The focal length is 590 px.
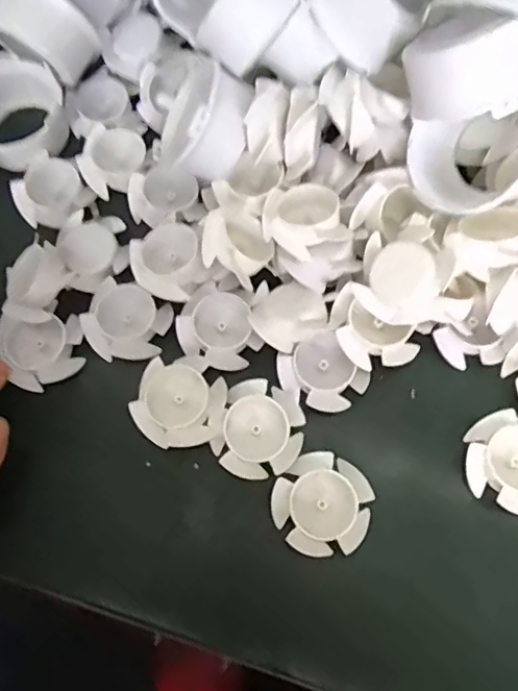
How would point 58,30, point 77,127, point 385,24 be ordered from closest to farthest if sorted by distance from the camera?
point 385,24, point 58,30, point 77,127

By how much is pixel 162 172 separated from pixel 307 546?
0.188m

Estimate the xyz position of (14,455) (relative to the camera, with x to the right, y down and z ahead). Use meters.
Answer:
(-0.110, 0.049, 0.260)

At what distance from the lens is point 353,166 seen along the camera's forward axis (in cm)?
27.3

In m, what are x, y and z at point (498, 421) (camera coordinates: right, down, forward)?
(0.103, 0.033, 0.262)

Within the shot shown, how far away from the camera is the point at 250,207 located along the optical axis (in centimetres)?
26.9

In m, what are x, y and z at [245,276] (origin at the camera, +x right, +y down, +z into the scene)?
(-0.006, -0.031, 0.264)

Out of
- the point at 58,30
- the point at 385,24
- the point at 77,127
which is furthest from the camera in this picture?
the point at 77,127

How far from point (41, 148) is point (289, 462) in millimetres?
197

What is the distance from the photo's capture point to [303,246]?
258 mm

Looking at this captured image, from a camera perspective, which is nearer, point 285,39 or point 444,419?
point 285,39

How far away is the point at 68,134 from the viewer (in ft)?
0.994

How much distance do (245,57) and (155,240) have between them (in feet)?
0.300

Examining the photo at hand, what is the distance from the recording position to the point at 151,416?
257 mm

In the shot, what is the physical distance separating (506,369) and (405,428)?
0.173 feet

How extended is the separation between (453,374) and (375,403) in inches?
1.53

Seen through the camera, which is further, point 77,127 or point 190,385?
point 77,127

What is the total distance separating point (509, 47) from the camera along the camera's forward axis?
0.702 ft

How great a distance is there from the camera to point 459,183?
10.89 inches

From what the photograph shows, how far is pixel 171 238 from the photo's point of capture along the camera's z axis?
273 mm

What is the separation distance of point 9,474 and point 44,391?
3.9 centimetres

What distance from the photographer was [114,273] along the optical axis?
279 millimetres

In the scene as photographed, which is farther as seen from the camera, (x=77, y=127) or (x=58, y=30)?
(x=77, y=127)
